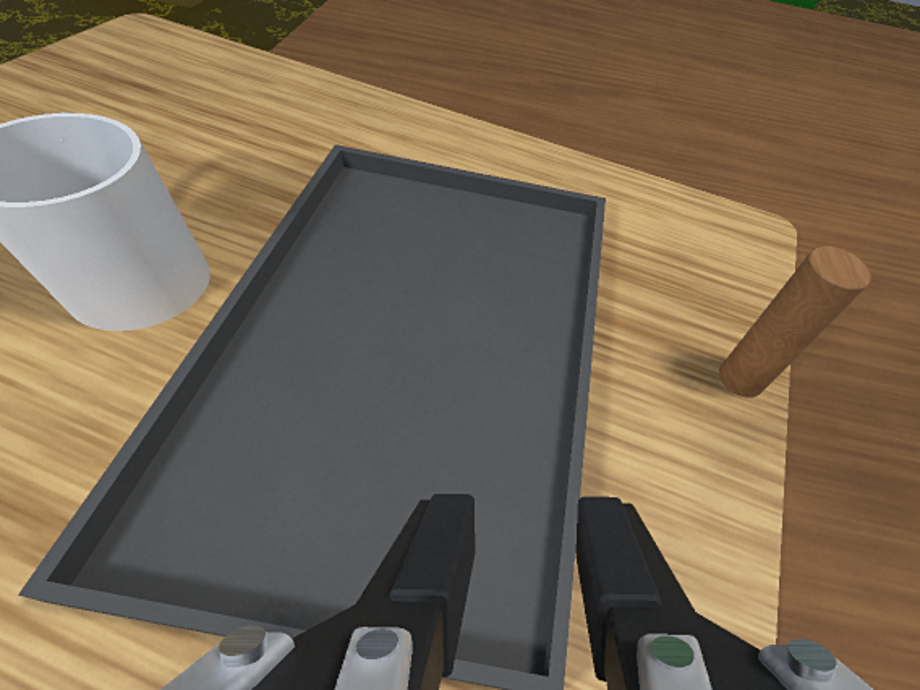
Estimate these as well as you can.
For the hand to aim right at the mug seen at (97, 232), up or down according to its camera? up
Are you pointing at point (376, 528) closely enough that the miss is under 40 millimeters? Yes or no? no
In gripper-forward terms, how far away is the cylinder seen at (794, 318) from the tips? 142 millimeters
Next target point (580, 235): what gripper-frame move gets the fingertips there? 36 millimeters right, 74 millimeters up, 264 millimeters forward
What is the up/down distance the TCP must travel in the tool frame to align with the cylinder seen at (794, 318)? 28 millimeters up
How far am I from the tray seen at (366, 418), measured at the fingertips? 162 millimeters
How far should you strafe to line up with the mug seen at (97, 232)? 189 millimeters left
